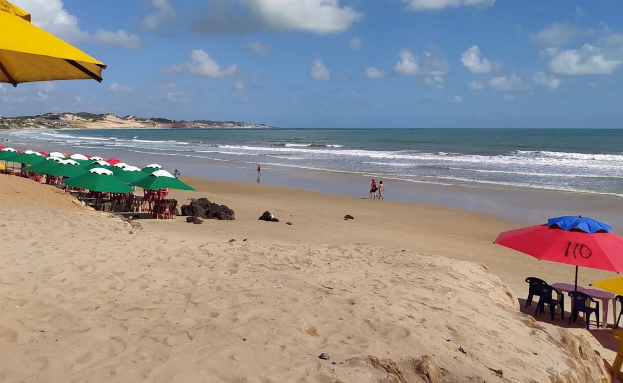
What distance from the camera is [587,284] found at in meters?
10.3

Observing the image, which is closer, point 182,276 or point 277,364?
point 277,364

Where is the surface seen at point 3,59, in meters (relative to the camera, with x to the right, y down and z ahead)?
(-2.59, -1.11, 4.07)

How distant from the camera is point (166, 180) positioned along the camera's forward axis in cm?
1483

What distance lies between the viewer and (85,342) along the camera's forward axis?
388cm

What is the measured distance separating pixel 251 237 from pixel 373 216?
6.46 metres

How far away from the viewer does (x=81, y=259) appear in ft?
21.3

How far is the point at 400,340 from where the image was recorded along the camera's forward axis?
419 cm

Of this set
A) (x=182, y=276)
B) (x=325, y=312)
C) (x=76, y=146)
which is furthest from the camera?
(x=76, y=146)

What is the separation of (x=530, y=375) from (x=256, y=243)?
5.72 m

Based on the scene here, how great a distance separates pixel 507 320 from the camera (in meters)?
5.22

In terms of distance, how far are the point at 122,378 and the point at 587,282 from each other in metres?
10.1

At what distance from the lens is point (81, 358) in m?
3.59

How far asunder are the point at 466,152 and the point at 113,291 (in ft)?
174

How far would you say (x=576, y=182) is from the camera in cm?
2867

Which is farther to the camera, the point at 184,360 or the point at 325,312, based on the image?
the point at 325,312

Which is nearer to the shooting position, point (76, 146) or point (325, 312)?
point (325, 312)

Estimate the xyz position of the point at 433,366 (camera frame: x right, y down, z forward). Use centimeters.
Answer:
(92, 131, 367)

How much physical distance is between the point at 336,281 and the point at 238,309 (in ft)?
5.96

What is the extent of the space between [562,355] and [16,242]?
7.19 m

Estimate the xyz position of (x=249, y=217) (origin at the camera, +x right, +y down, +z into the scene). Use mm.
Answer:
(-2104, 883, 16412)

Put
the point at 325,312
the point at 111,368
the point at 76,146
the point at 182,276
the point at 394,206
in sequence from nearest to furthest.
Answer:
the point at 111,368
the point at 325,312
the point at 182,276
the point at 394,206
the point at 76,146

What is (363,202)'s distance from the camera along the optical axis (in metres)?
21.2
